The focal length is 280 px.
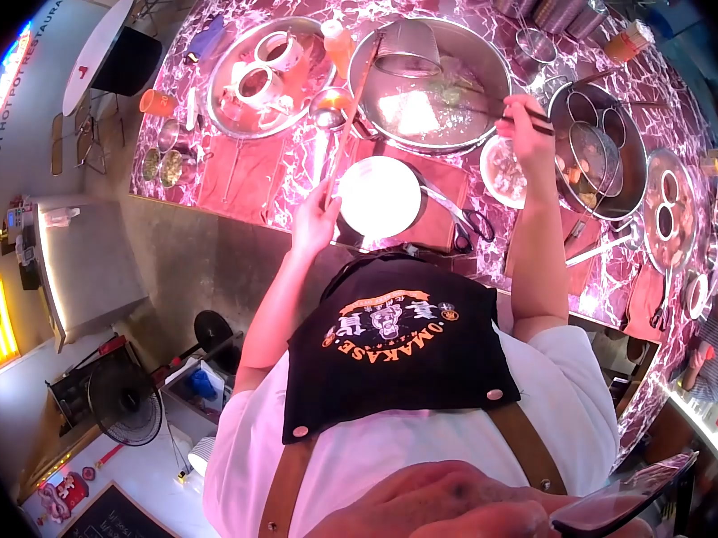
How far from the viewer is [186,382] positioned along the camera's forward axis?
1242mm

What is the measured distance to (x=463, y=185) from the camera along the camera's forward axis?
0.589 metres

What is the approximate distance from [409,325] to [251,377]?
0.278 meters

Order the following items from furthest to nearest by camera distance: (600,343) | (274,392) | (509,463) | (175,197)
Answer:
(600,343), (175,197), (274,392), (509,463)

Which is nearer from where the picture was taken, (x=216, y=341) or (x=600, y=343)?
(x=600, y=343)

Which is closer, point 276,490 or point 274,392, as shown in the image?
point 276,490

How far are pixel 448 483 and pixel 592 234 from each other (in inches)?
30.42

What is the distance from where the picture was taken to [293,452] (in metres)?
0.201

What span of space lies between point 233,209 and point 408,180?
48.1 centimetres

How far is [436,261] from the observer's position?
25.11 inches

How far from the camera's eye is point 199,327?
183.8 cm

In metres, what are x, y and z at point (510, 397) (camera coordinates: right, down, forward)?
(0.131, 0.111, 0.193)

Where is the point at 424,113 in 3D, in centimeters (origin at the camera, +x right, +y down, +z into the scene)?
(16.8, -40.7, 62.0)

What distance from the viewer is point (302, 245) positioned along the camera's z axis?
44.8 centimetres

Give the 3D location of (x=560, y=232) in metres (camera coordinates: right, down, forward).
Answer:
(0.284, -0.053, 0.311)

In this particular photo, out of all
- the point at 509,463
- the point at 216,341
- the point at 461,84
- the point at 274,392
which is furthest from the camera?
the point at 216,341

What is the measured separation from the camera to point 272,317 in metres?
0.446

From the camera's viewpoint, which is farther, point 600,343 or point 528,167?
point 600,343

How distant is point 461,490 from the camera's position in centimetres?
6.1

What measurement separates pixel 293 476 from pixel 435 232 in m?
0.564

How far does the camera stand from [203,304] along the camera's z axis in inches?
70.84

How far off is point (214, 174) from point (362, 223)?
47.0 centimetres

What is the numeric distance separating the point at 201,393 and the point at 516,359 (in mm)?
1582
